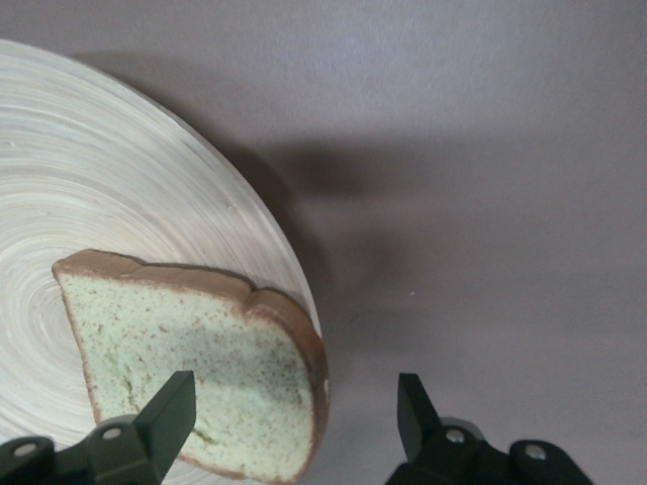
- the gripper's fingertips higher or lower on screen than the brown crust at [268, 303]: Lower
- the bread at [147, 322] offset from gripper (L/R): Left 0.076 m
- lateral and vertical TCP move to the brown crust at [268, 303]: Left 0.014 m, up 0.032 m
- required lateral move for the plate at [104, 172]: Left
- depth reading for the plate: 0.182 m
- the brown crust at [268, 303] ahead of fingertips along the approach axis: 0.012 m
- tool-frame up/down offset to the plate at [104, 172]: Up 0.091 m
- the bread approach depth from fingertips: 0.028 m
